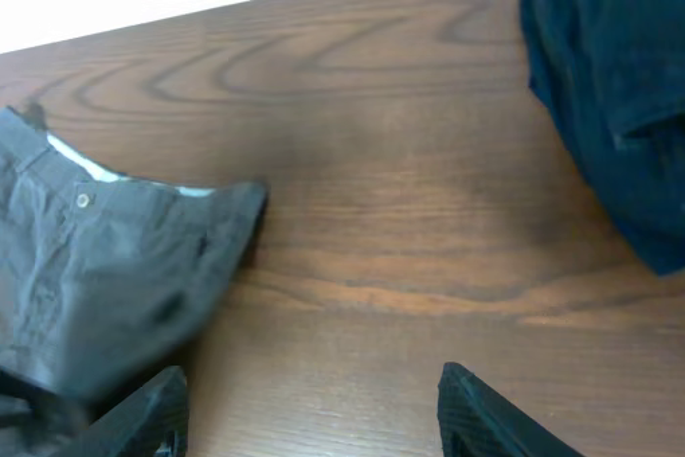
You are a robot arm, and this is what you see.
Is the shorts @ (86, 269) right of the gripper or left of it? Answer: Left.
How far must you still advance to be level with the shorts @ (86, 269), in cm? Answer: 30.4 cm.
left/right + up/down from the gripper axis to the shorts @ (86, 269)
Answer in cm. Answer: Left 22.3 cm, then down 13.3 cm.
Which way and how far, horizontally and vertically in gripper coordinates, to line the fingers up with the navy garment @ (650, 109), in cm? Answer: Right 17.5 cm, then up 4.0 cm.
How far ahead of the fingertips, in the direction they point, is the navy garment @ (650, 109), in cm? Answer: 16.1 cm.
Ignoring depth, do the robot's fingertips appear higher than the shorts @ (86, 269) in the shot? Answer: No.
